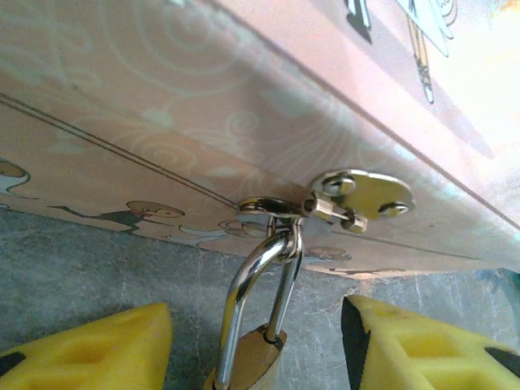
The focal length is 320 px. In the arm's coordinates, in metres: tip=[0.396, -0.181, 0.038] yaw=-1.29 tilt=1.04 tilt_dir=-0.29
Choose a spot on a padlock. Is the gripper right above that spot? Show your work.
Padlock: pixel (252, 361)
Going straight down, the gripper lands at: (210, 314)
Error right in the image ≈ 0.000 m
Error up in the image ≈ -0.014 m
Image right, in the arm's axes = (cos(yaw), sin(yaw)) = (cos(-1.29), sin(-1.29)) = (0.277, -0.961)
Image up, in the arm's axes = (-sin(yaw), cos(yaw)) = (0.961, 0.277)
Move = error right · image right + error up · image up = 0.000 · (0.277, -0.961) + (-0.014) · (0.961, 0.277) = (-0.013, -0.004) m
Goal = tip + move = (0.396, -0.181) + (-0.013, -0.004) = (0.383, -0.185) m
Length of the move = √((-0.013)² + (-0.004)²) = 0.014 m
Lined up (within 0.02 m)? 0.014 < 0.02, so yes
